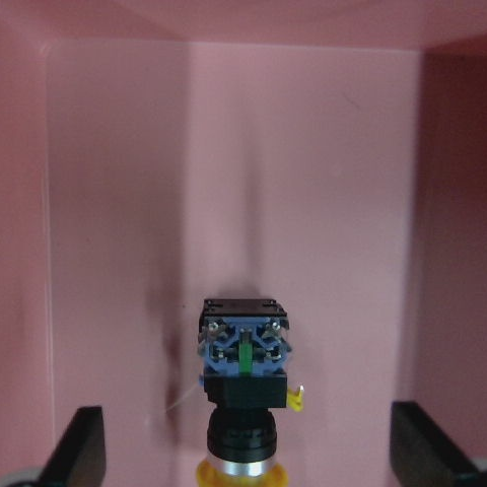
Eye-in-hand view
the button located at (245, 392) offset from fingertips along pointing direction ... 0.022 m.
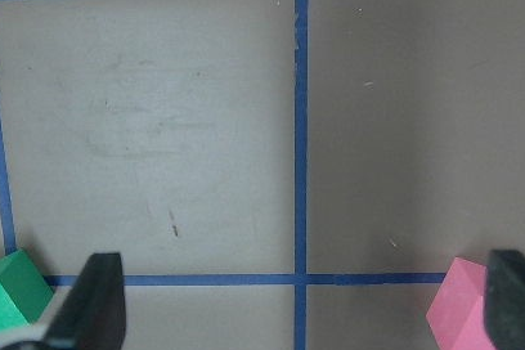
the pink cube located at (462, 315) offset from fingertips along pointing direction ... 0.258 m.
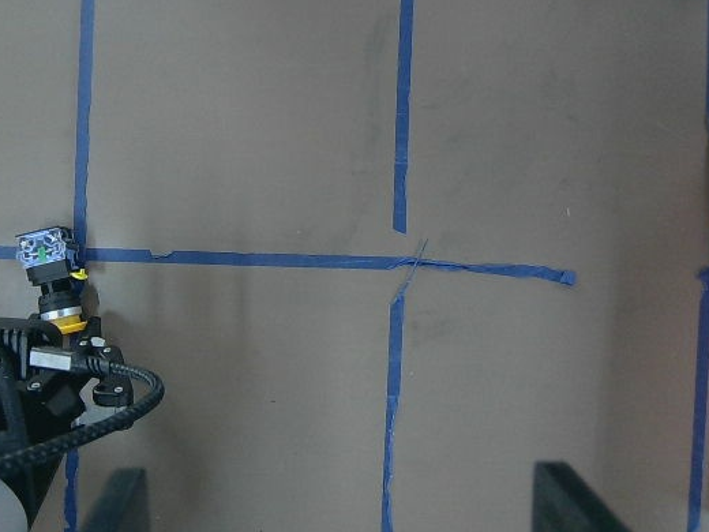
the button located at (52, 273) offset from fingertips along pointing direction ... 0.293 m.
